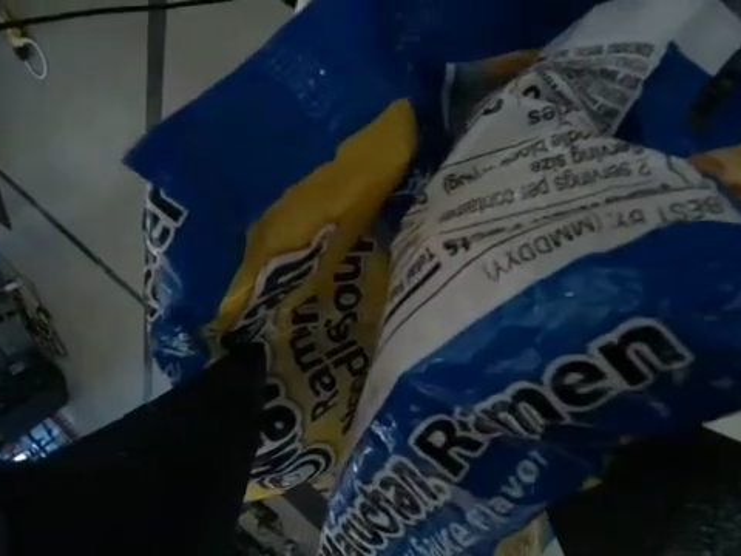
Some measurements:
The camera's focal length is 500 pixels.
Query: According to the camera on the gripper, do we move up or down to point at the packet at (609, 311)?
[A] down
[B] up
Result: B
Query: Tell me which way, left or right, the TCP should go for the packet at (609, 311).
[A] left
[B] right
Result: B
